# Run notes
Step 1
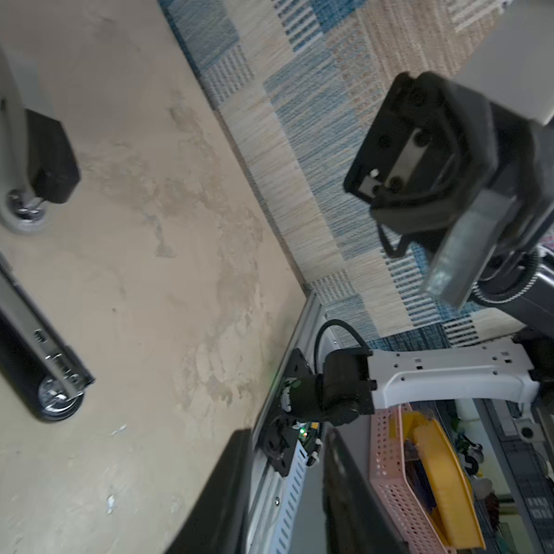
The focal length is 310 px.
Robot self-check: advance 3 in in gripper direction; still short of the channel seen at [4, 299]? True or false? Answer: True.
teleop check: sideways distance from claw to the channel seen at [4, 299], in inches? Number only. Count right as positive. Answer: -7.5
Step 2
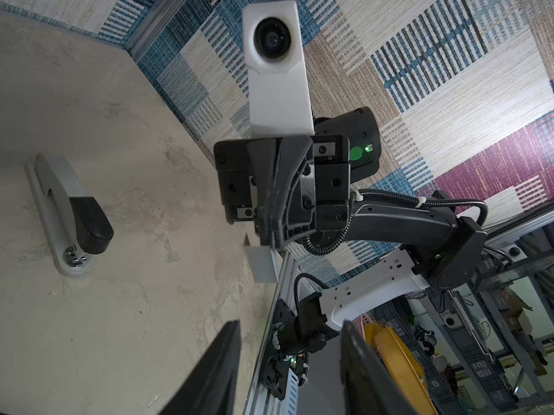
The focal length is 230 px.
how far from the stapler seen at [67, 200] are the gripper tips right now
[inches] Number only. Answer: 12.7
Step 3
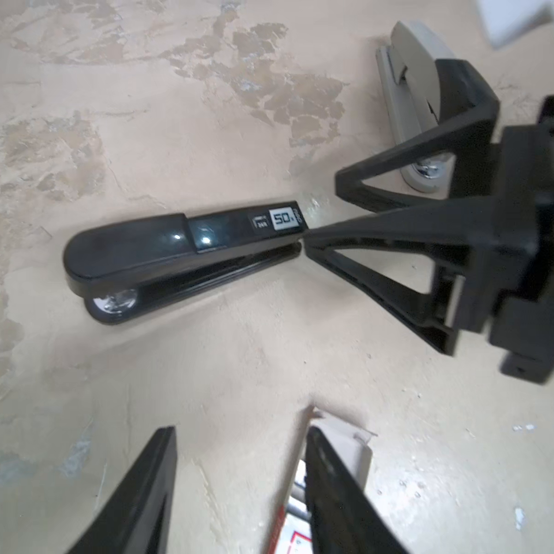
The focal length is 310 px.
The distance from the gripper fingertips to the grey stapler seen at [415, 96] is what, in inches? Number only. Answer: 12.1
